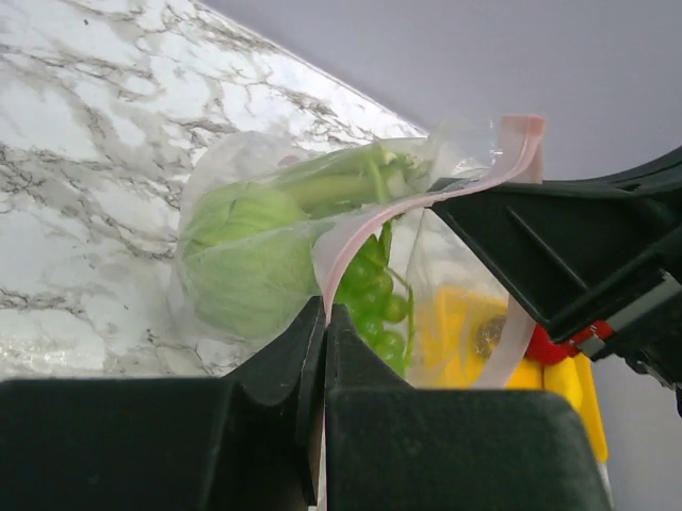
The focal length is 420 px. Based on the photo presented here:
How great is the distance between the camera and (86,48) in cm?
49.9

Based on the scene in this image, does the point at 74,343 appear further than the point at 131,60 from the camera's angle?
No

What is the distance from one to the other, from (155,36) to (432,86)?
1.468 feet

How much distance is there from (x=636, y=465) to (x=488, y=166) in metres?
0.88

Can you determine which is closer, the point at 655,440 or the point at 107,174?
the point at 107,174

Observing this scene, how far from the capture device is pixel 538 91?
71.9 cm

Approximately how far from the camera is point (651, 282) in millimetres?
158

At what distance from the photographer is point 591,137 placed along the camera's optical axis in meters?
0.81

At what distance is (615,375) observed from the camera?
850mm

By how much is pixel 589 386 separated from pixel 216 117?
0.77 metres

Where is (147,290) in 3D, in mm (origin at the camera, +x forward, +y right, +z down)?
(451, -213, 32)

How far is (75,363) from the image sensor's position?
396mm

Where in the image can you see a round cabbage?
(240,257)

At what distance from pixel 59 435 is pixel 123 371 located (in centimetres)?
44.5

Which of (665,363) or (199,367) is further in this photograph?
(199,367)

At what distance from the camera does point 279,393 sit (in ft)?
0.23

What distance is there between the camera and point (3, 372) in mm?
366

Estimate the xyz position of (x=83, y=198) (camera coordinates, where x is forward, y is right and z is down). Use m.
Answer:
(0.445, -0.280, -0.067)
